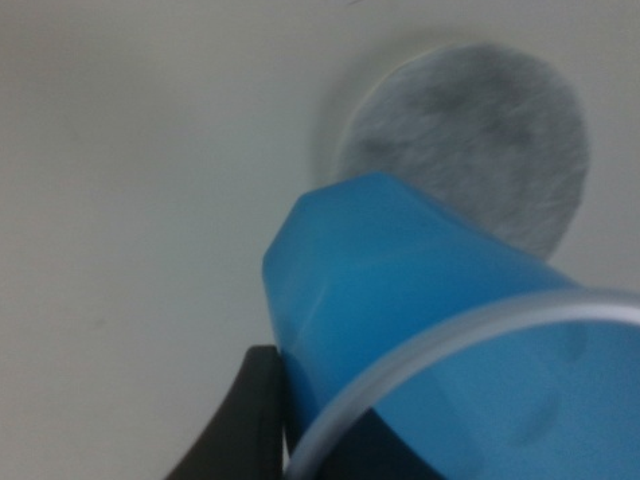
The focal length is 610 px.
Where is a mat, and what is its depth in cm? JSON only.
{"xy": [476, 131], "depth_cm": 23.3}
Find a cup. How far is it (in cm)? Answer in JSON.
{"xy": [409, 305], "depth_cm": 17.3}
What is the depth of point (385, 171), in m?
0.232
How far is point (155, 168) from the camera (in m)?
0.216
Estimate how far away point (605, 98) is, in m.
0.236
